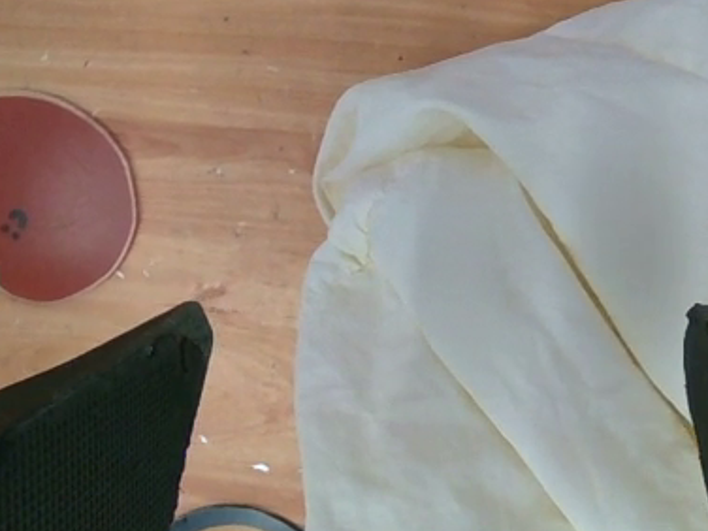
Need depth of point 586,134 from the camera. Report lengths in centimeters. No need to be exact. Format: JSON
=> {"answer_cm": 21}
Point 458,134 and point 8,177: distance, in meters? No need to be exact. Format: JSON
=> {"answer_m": 0.21}
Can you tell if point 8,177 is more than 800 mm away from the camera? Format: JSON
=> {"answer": false}
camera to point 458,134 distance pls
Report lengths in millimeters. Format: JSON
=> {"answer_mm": 231}
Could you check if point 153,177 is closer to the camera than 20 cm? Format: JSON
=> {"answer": false}
